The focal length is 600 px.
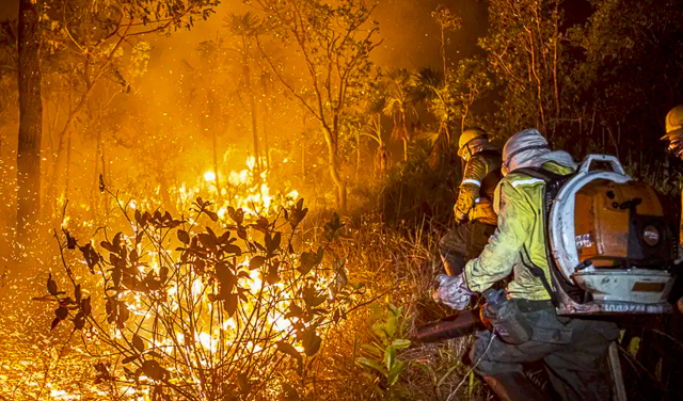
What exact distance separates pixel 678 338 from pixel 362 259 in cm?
299

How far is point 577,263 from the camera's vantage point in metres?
2.82

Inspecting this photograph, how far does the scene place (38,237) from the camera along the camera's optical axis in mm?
8152

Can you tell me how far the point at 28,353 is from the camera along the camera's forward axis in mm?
5238

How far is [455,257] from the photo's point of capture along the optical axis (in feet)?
18.4

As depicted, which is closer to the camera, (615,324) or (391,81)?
(615,324)

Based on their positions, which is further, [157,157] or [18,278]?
[157,157]

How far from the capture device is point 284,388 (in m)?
3.70

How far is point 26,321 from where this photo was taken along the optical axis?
19.4 feet

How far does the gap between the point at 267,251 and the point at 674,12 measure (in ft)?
46.8

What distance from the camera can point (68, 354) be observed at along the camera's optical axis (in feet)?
17.2

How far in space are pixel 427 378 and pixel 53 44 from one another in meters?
8.47

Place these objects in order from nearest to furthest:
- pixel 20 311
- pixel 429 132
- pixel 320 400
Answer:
pixel 320 400, pixel 20 311, pixel 429 132

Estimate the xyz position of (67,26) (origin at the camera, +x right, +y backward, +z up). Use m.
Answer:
(-5.73, -12.53, 3.65)

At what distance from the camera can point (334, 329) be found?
480cm

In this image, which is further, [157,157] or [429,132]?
[157,157]

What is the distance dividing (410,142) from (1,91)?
57.4 ft

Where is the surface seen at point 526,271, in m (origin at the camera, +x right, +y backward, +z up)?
(0.97, -3.17, -0.37)

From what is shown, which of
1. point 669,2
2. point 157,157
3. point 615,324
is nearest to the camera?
point 615,324

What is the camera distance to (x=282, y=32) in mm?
16098

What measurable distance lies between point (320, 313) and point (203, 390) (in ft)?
2.86

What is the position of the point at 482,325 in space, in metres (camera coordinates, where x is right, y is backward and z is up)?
(0.82, -3.52, -0.73)

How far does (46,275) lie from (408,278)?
398 cm
